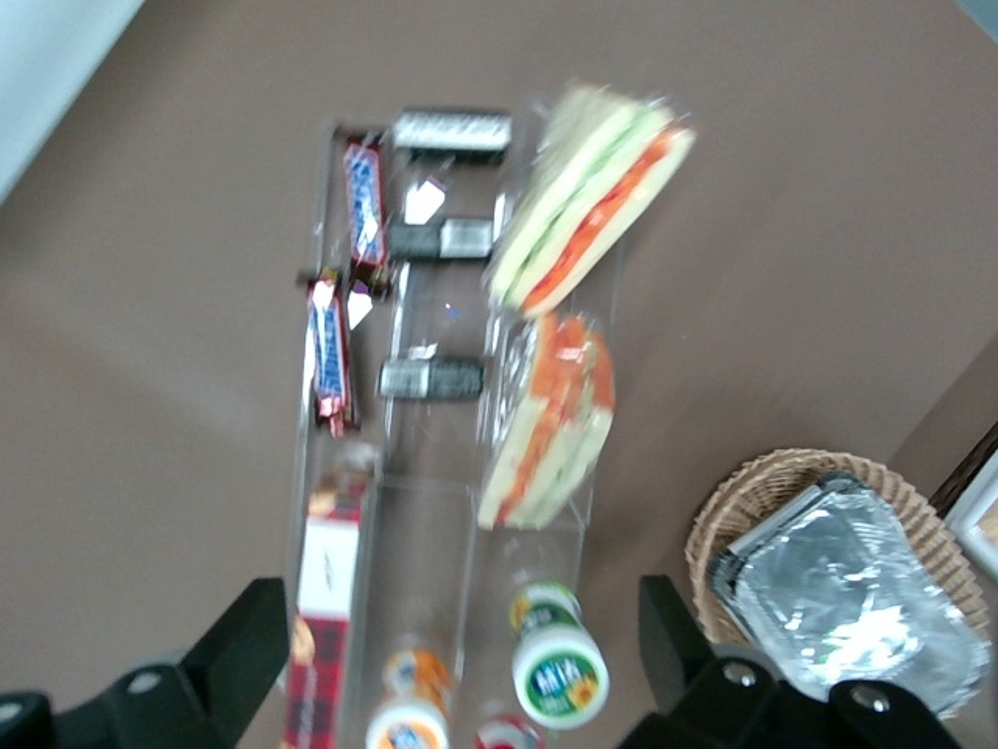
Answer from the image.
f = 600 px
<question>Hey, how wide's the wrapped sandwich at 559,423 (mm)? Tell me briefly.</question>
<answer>roughly 53 mm</answer>
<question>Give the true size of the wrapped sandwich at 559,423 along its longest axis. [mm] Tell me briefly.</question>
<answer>140 mm, roughly.</answer>
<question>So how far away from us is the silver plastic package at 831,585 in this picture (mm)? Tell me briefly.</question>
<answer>Estimated at 516 mm.</answer>
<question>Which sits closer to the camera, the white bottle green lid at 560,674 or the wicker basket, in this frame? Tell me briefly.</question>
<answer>Looks like the white bottle green lid.</answer>
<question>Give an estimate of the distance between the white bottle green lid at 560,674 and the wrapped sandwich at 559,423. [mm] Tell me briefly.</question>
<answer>Roughly 155 mm.</answer>
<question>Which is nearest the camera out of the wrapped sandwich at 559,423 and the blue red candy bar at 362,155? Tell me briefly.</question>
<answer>The wrapped sandwich is in front.</answer>
